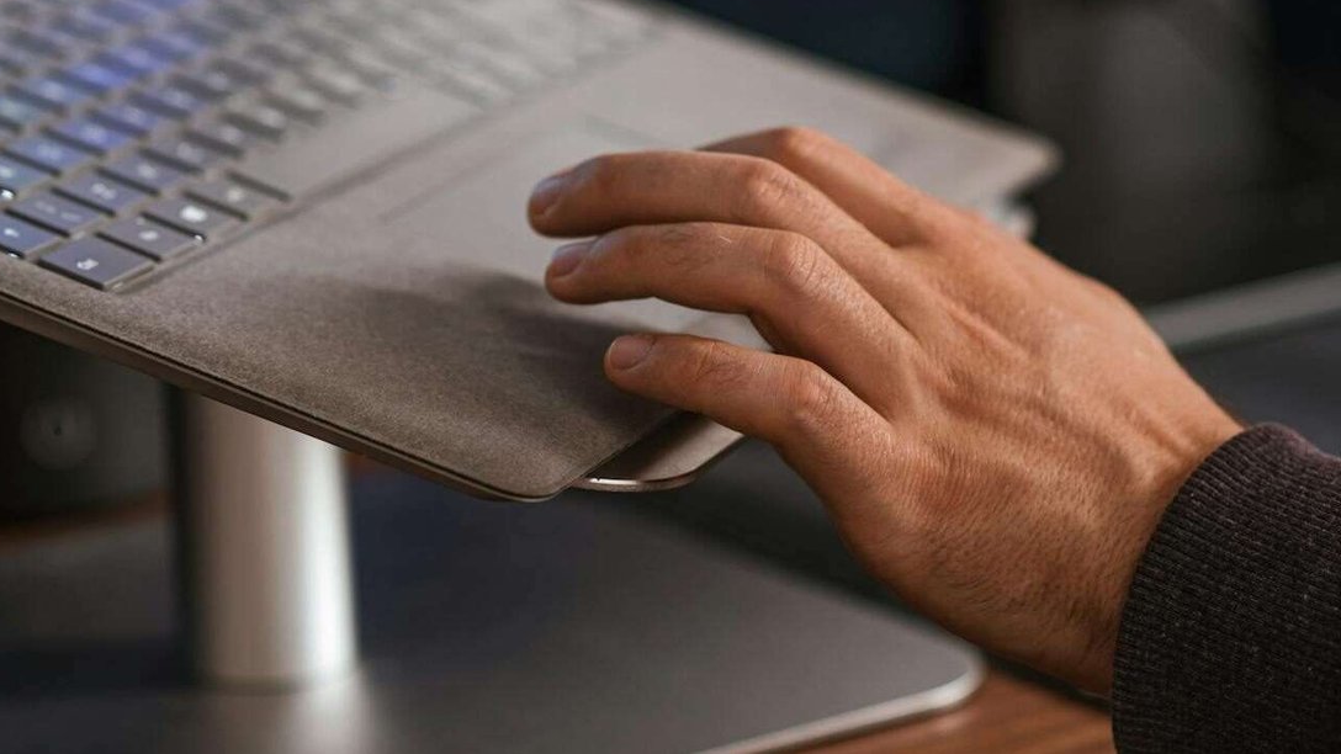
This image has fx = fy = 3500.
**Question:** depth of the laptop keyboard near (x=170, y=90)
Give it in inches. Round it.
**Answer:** Roughly 33 inches from the viewpoint.

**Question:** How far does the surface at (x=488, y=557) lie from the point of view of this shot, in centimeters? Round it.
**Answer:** 92 centimeters from the camera.

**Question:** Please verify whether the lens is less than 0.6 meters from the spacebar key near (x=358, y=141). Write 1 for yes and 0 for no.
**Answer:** 0

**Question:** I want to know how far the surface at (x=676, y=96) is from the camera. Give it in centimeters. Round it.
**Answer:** I'd say 91 centimeters.

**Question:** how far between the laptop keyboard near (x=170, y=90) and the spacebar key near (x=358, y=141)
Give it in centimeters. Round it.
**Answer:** I'd say 5 centimeters.

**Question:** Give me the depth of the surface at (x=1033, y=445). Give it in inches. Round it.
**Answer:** It's roughly 30 inches from the lens.

